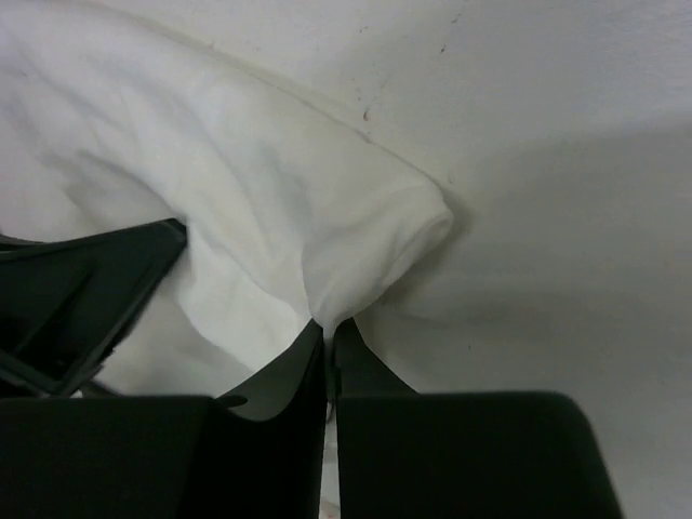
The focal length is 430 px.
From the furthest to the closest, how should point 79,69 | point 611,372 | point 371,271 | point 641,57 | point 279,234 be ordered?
1. point 79,69
2. point 279,234
3. point 371,271
4. point 611,372
5. point 641,57

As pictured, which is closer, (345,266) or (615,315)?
(615,315)

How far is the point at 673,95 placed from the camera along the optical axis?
7.9cm

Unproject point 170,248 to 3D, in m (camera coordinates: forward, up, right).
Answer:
(0.189, 0.007, -0.079)

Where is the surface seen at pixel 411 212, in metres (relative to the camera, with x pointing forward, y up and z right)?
(0.118, 0.014, 0.018)

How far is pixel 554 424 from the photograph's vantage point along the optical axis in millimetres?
32

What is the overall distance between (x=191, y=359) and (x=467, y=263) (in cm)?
19.8

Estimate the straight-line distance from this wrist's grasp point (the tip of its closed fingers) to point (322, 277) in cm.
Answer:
2.1

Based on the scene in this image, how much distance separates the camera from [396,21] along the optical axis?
0.109 m

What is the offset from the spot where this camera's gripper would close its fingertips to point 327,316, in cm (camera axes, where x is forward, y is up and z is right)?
(-1.8, 0.3, -0.1)

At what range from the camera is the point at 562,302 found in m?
0.105

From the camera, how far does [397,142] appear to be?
0.121 m

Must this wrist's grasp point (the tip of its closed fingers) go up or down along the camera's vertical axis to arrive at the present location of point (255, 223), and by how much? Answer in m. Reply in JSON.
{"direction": "up", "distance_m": 0.035}

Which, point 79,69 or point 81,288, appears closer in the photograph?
point 81,288

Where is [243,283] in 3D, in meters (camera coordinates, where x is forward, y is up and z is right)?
(0.182, -0.009, -0.044)

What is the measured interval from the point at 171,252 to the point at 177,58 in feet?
0.262

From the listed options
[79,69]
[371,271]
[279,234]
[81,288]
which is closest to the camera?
[371,271]

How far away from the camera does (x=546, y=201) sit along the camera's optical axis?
9.9cm

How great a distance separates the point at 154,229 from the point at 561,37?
0.550 ft

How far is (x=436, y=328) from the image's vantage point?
13.3 cm

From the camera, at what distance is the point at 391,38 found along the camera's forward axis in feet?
0.366

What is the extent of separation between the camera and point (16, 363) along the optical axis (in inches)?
6.66

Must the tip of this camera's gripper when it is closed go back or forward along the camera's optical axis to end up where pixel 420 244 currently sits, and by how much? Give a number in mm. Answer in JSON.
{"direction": "back", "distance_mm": 28}

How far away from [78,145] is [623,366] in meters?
0.279

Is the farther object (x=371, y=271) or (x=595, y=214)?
(x=371, y=271)

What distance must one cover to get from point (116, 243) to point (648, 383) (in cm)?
19.6
